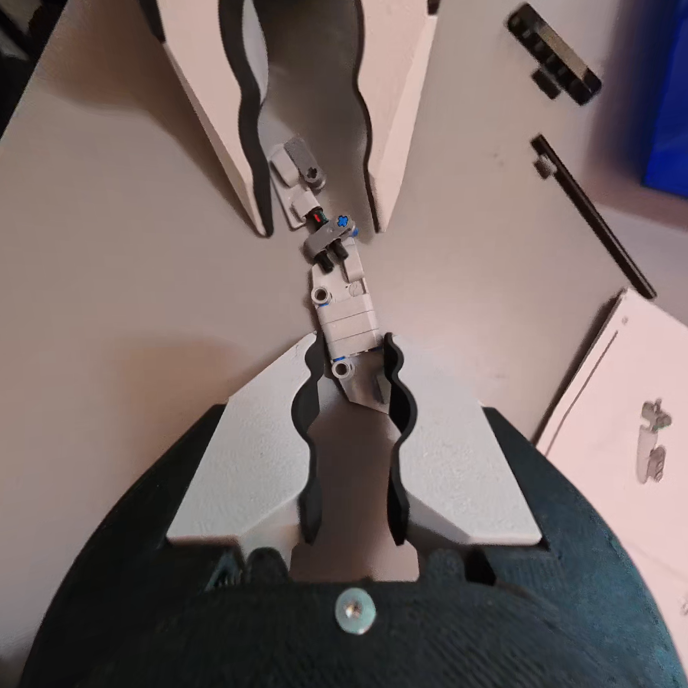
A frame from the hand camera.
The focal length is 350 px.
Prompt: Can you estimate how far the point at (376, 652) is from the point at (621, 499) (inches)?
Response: ~6.6 inches

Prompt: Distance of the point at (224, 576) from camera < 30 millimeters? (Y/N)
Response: N.

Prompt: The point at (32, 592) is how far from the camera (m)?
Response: It's 0.139 meters away.

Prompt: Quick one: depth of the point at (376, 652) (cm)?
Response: I'd say 4.3 centimeters.

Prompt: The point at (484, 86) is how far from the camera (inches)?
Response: Around 6.9 inches.

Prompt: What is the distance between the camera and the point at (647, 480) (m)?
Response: Close to 0.155 meters.

